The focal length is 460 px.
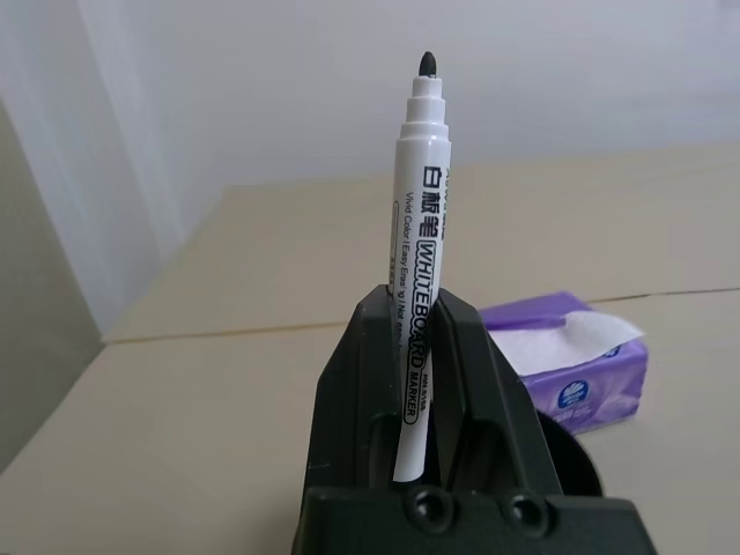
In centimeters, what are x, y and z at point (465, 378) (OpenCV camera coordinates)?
(1.9, 1.9, 8.8)

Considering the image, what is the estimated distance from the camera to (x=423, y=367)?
0.119m

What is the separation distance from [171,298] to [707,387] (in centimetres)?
55.1

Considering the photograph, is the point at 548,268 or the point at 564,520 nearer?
the point at 564,520

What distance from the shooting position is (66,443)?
1.206 feet

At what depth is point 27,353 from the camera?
1.012 meters

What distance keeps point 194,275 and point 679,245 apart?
0.596 m

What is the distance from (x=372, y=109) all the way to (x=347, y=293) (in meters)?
0.517

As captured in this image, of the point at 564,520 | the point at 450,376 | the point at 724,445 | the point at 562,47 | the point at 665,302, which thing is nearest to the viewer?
the point at 564,520

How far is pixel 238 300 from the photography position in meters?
0.540

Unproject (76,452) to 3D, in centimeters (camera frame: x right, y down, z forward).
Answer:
(-23.1, 13.5, 35.7)

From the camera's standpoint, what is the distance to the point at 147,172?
1011 mm

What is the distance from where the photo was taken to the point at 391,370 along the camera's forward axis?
0.089m

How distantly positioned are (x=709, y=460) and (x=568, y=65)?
0.780m

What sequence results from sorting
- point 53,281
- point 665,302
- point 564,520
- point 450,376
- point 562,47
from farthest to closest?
point 53,281, point 562,47, point 665,302, point 450,376, point 564,520

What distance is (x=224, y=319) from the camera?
50.5 centimetres

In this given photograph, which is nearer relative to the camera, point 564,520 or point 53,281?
point 564,520

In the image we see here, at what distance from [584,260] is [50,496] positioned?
1.755 ft

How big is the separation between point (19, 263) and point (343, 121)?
79.6 centimetres

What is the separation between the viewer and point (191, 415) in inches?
14.89

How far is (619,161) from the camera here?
2.538ft

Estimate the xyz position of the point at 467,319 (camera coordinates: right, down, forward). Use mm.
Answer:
(23, 9, 105)

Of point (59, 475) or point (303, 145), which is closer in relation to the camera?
point (59, 475)
